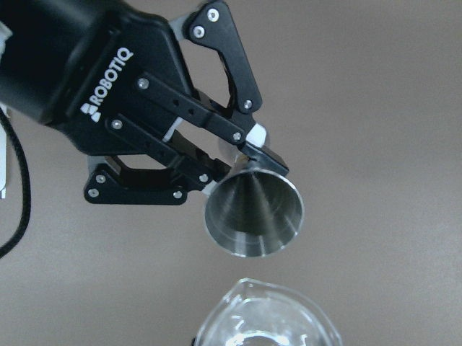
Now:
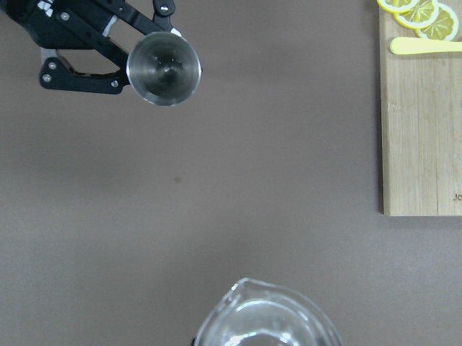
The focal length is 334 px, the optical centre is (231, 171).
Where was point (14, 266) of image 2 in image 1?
[58, 312]
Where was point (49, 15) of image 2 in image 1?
[96, 120]
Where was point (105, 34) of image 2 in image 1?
[166, 138]
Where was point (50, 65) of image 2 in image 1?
[98, 178]
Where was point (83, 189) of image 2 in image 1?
[128, 237]
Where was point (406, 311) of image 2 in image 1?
out of view
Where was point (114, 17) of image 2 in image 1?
[179, 119]
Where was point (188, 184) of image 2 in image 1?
hidden
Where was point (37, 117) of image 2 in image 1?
[78, 155]
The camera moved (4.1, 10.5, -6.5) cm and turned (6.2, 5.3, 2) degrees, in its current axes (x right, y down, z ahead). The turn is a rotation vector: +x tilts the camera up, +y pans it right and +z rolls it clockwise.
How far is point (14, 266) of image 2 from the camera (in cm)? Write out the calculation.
In image 1: (58, 312)
Lens distortion: small
Without the rotation = (58, 312) rotated by (-6.2, -5.3, -2) degrees = (12, 374)
Parallax in y = 374 - 266 = 108 px
Pixels from centre = 374 - 171 = 203 px
Depth = (focal length * move down - pixels from centre * move ahead) / parallax = (334 * 10.5 - 203 * (-6.5)) / 108 = (3507 - (-1319.5)) / 108 = 4826.5 / 108 = 44.7 cm
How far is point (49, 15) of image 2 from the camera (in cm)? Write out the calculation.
In image 1: (96, 120)
Lens distortion: small
Without the rotation = (96, 120) rotated by (-6.2, -5.3, -2) degrees = (59, 161)
Parallax in y = 161 - 15 = 146 px
Pixels from centre = 161 - 171 = -10 px
Depth = (focal length * move down - pixels from centre * move ahead) / parallax = (334 * 10.5 - (-10) * (-6.5)) / 146 = (3507 - 65) / 146 = 3442 / 146 = 23.6 cm
